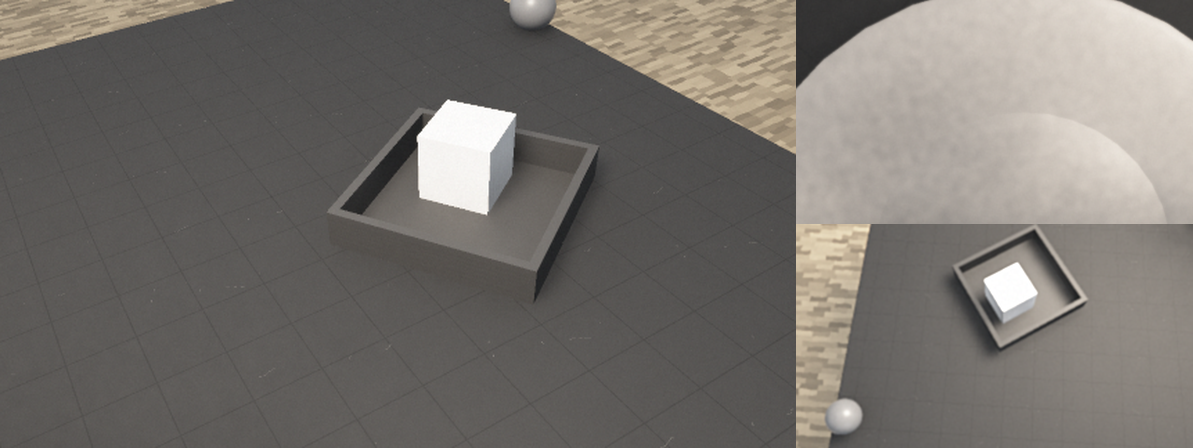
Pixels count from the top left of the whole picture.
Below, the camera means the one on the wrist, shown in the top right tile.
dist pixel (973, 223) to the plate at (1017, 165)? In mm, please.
Roughly 26 millimeters in a straight line.
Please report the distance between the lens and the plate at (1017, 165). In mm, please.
Approximately 152 millimeters.
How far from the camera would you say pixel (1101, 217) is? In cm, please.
Close to 15.1 centimeters.
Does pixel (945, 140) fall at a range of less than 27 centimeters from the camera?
yes
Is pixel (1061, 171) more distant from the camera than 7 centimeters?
yes
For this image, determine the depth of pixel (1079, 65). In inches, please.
Its depth is about 5.5 inches.
